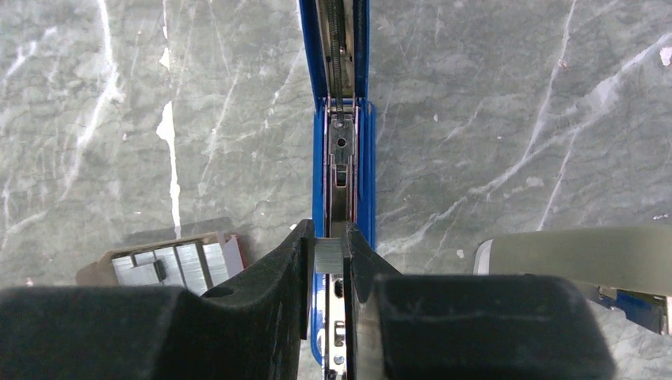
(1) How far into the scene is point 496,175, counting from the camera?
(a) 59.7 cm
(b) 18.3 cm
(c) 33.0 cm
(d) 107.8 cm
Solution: b
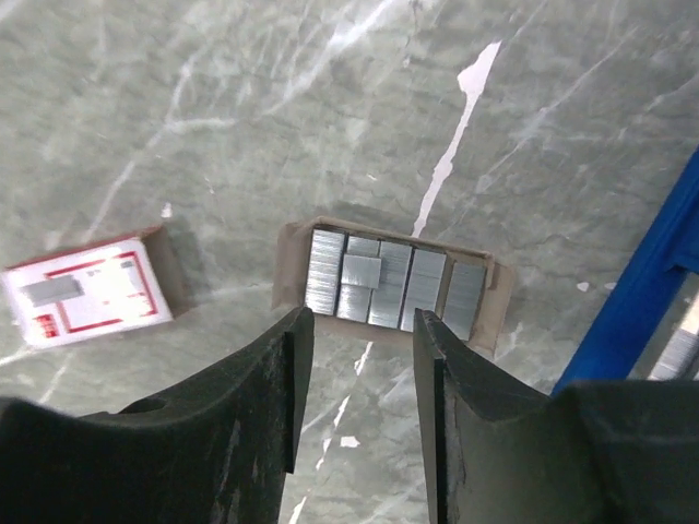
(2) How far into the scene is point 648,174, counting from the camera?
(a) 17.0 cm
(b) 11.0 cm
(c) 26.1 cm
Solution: a
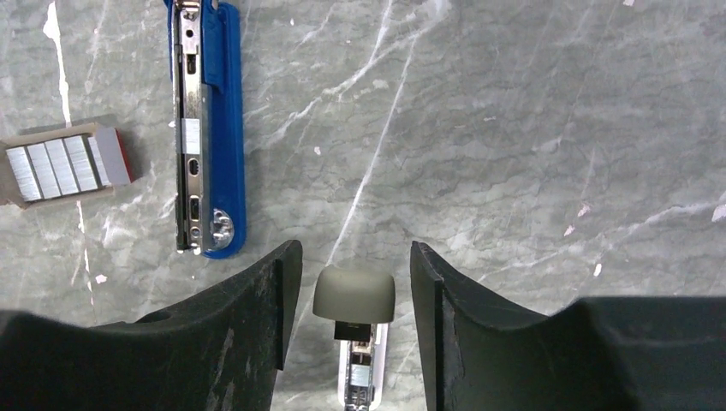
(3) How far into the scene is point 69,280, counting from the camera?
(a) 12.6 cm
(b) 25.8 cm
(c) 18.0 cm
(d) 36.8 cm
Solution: b
